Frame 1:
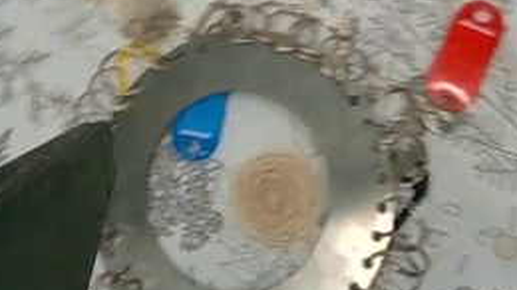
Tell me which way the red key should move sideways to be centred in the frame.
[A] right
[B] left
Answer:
B
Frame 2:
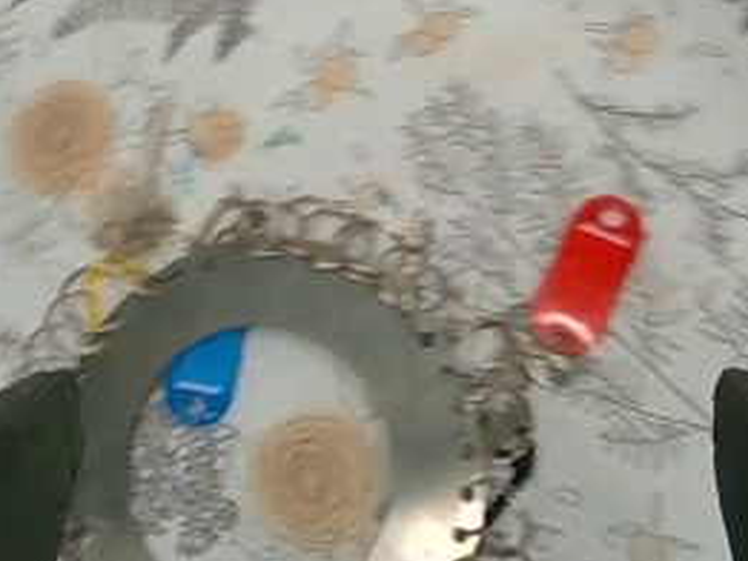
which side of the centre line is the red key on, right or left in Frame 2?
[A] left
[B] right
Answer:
B
